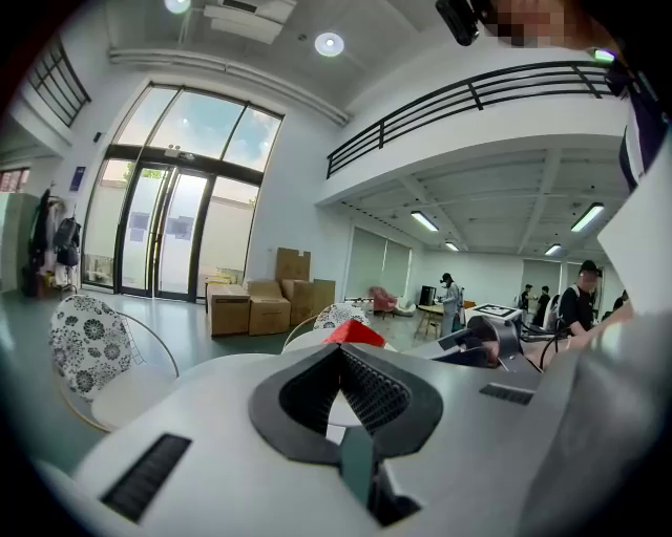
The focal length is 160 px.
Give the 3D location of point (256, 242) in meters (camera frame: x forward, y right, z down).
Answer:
(2.696, -1.470, -0.454)

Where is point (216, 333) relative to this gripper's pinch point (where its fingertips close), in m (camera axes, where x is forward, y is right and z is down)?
(1.384, -1.395, 0.702)

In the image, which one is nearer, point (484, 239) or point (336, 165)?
point (336, 165)

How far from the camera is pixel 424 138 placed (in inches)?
55.18

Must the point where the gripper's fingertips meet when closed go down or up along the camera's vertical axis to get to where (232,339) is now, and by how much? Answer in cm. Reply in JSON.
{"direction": "down", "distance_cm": 78.9}

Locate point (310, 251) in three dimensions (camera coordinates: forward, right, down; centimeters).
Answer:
(328.9, -56.9, -34.6)

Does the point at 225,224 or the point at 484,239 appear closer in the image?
the point at 225,224

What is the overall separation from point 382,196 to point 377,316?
3206 millimetres

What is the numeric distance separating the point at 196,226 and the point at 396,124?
12.315 ft

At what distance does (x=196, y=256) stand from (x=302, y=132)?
3.387m

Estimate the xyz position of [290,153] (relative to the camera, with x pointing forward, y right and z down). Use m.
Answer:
(2.834, -0.984, -2.394)

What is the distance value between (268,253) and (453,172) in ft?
10.745

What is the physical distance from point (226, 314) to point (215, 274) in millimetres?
1406

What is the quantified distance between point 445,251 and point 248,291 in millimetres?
6287

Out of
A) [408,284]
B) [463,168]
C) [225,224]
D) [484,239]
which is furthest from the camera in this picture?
[408,284]

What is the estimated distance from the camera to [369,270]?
4.416m

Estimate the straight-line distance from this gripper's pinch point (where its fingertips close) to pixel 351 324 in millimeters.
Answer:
40

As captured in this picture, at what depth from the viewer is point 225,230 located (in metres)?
2.555

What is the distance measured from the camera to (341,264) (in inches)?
149.17

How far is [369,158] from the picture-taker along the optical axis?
2.109 m

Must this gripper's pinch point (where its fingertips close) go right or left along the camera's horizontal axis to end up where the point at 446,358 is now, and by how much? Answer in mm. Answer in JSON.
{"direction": "right", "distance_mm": 107}

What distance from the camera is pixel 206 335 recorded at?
1.468 meters

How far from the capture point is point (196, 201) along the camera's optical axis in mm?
2145

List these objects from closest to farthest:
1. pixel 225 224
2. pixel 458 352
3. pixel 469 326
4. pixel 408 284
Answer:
pixel 458 352
pixel 469 326
pixel 225 224
pixel 408 284

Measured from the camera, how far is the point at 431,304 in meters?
5.191

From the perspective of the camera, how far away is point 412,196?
2686 mm
